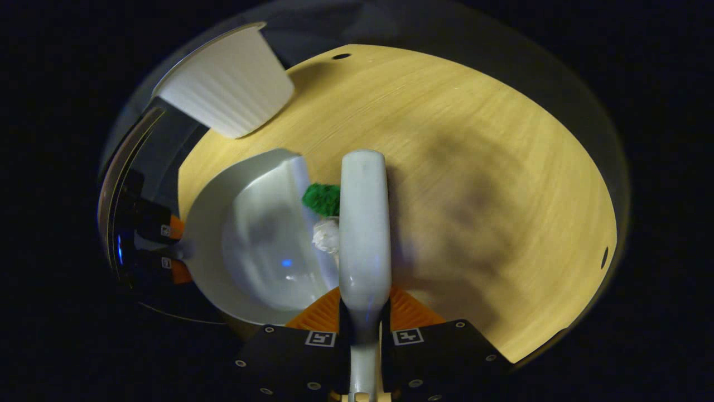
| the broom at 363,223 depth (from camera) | 4.5 in |
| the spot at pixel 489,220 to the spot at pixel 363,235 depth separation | 1.2 in |
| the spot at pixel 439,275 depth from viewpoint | 5.6 in |
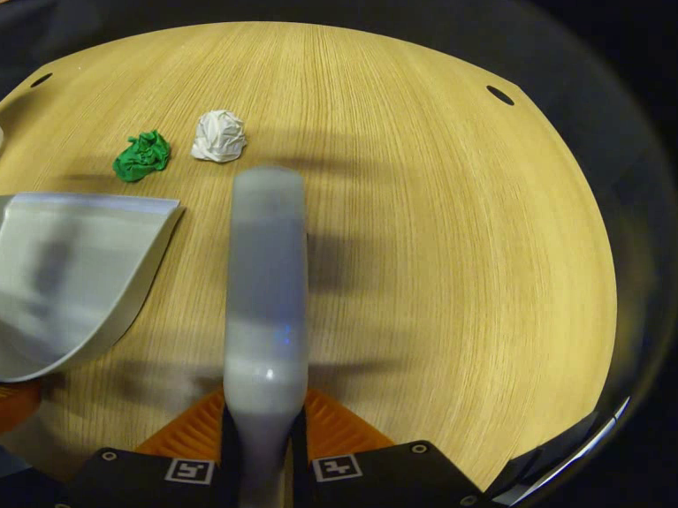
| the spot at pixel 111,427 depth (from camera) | 3.8 in |
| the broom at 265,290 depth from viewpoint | 4.2 in |
